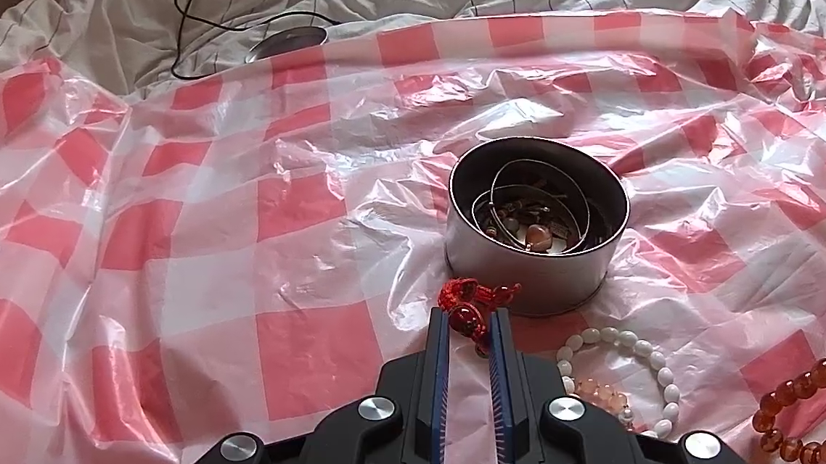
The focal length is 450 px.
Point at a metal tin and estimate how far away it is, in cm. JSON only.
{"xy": [538, 275], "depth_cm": 21.3}
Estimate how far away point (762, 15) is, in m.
0.591
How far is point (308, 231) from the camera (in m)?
0.245
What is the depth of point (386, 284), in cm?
22.4
